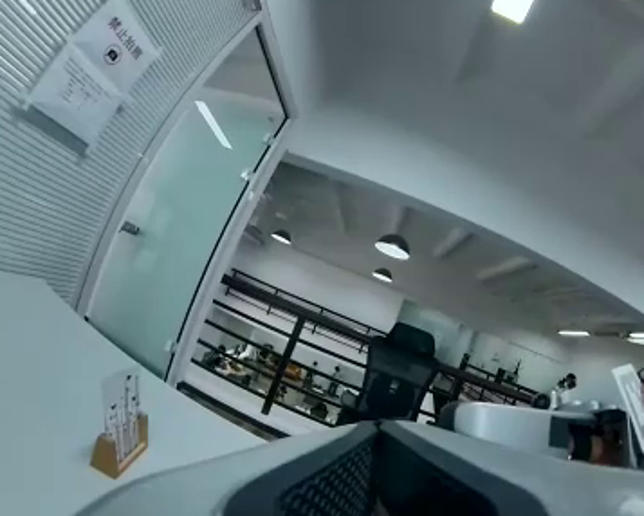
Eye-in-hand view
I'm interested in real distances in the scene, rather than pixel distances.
1. The spot at (x=224, y=213) to the spot at (x=414, y=345), how far?
1.68 meters
2. what depth is the spot at (x=395, y=210) at
4.74 meters
3. Camera-to-spot at (x=533, y=190) range?
2.01 meters
4. Seen from the camera, which is farther off, the spot at (x=491, y=123) or the spot at (x=161, y=414)?
The spot at (x=491, y=123)
5. Estimate depth: the spot at (x=524, y=92).
2.05 meters
6. What's the distance from my viewpoint to the spot at (x=414, y=345)?
1.74 meters
7. Give me the direct distance from the spot at (x=395, y=210) to the spot at (x=161, y=414).
4.71 meters
